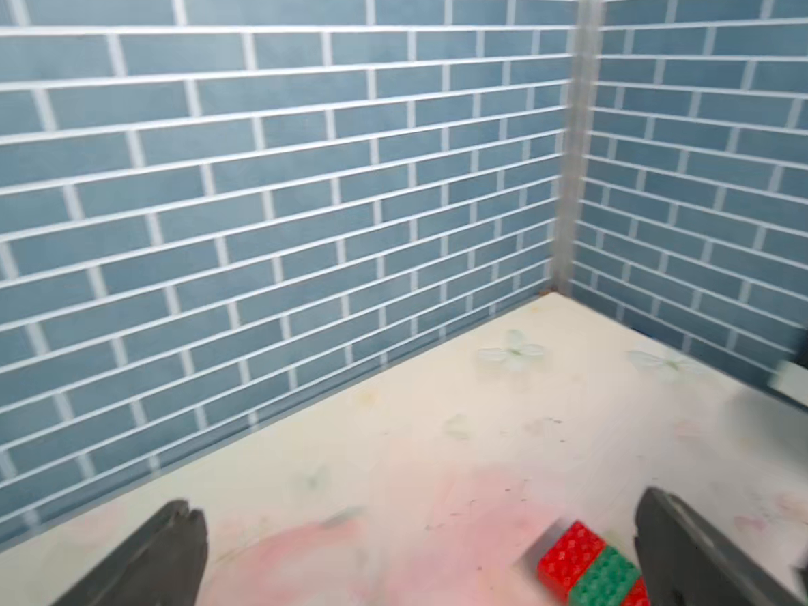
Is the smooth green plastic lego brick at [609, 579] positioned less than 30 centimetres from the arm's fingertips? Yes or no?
no
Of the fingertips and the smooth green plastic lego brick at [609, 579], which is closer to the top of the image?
the fingertips
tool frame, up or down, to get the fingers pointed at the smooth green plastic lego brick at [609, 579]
down
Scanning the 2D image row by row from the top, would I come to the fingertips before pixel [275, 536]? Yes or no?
yes
